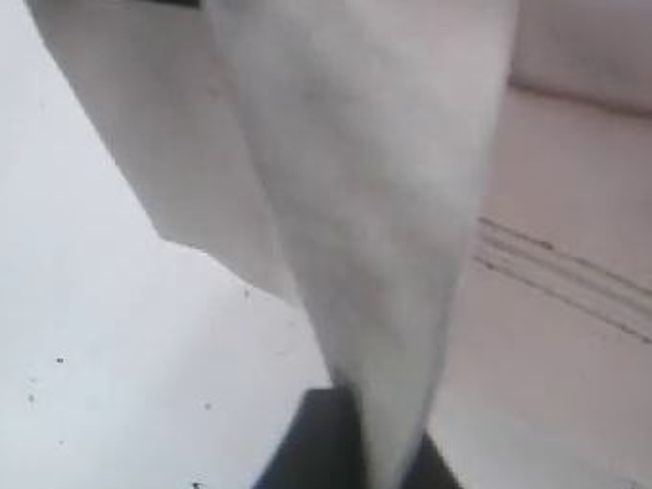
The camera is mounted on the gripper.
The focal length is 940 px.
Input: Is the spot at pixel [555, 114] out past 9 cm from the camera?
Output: Yes
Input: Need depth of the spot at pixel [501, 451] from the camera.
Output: Estimated at 23.7 cm.
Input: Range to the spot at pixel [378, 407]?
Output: I'd say 11.3 cm.
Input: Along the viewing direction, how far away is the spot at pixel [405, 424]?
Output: Its depth is about 10.7 cm.
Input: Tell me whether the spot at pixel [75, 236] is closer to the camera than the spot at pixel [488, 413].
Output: No
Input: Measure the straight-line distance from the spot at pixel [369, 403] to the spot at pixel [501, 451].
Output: Roughly 13.4 cm.
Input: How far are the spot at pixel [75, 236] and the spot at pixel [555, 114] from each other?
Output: Roughly 16.5 cm in a straight line.
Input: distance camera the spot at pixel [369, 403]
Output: I'd estimate 11.3 cm.
